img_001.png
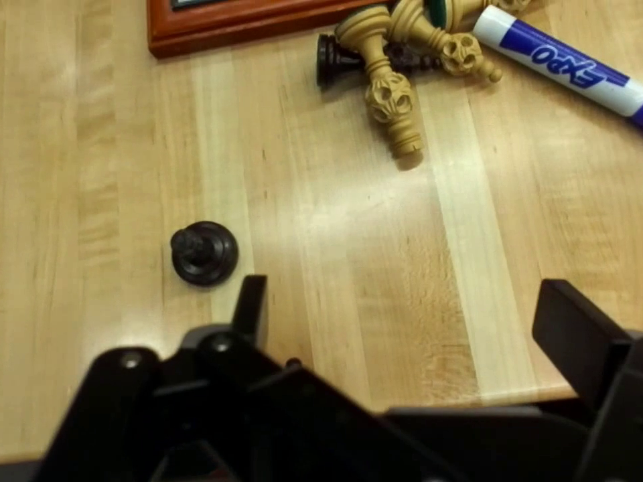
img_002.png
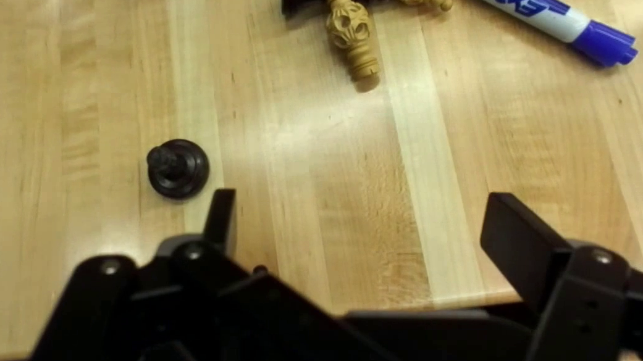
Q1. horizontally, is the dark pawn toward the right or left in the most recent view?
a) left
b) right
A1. a) left

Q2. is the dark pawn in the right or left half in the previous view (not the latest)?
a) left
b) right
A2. a) left

